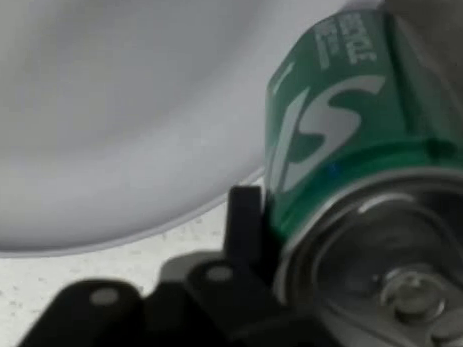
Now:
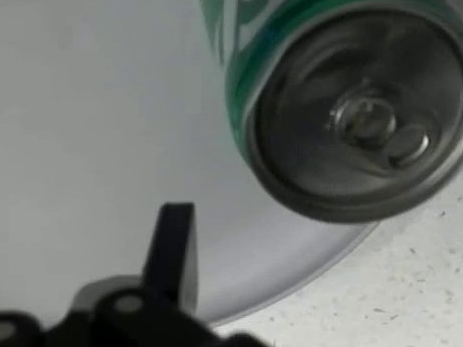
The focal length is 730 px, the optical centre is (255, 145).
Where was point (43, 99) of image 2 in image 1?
out of view
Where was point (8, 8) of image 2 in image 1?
out of view
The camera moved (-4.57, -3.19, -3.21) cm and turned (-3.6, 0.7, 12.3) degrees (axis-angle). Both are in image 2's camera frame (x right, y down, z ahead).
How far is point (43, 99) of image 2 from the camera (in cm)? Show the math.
Match in image 1: out of view, so can't triangulate
Depth: about 26.1 cm
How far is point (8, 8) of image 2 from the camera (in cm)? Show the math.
Match in image 1: out of view, so can't triangulate
Depth: about 24.3 cm
